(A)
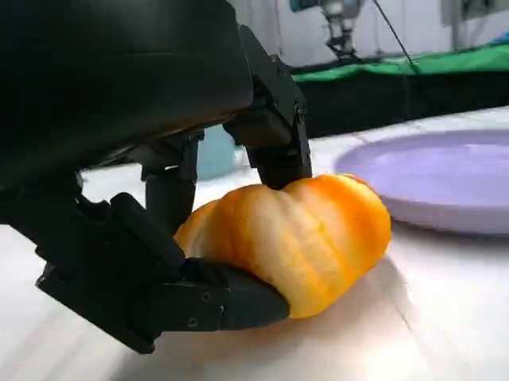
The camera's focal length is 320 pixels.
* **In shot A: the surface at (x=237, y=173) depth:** 16 inches
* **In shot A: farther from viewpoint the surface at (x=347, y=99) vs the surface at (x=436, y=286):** The surface at (x=347, y=99)
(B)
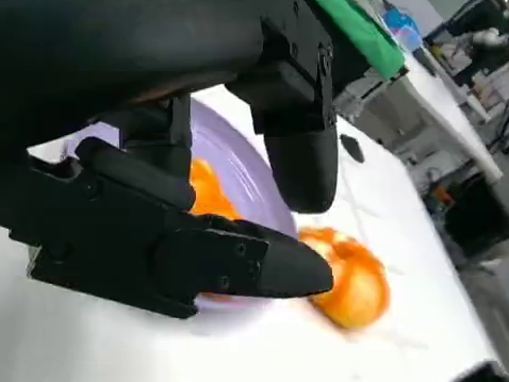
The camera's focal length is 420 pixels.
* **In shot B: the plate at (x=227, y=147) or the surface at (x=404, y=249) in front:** The plate at (x=227, y=147)
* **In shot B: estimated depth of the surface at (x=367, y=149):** 31 inches
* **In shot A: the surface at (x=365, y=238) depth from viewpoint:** 5 inches
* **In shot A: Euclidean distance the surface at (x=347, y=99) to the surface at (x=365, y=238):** 33 inches
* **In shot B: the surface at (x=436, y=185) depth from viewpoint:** 100 inches
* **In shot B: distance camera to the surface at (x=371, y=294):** 15 inches
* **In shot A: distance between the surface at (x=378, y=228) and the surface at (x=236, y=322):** 3 inches
